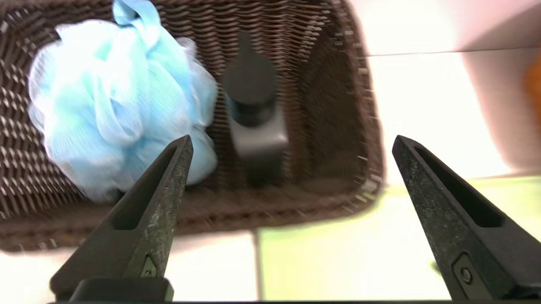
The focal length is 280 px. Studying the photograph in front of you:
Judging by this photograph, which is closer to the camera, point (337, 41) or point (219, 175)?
point (337, 41)

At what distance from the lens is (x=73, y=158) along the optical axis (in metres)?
0.18

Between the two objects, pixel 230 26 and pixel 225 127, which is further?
pixel 225 127

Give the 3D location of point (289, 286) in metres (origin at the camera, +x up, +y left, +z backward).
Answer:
(-0.125, -0.018, -0.256)

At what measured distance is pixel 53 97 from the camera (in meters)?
0.17

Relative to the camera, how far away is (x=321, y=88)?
0.27 m

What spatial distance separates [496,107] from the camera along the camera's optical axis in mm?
322

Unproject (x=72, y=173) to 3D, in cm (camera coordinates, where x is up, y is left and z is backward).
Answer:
(-1.5, 13.9, -19.1)

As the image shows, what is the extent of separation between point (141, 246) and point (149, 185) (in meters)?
0.03

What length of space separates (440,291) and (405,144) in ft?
0.73

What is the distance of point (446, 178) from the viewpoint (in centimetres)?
9.3

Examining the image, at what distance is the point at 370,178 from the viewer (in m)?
0.19

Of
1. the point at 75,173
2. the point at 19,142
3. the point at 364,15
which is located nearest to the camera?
the point at 75,173

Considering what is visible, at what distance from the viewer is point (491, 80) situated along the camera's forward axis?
33.2 cm

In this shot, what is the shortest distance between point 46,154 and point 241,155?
7.26 inches

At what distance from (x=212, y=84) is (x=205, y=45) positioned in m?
0.07

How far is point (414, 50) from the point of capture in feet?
1.11

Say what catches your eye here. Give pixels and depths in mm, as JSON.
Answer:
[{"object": "bottle", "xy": [255, 114], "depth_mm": 162}, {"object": "pouf", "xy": [116, 105], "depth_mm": 173}]
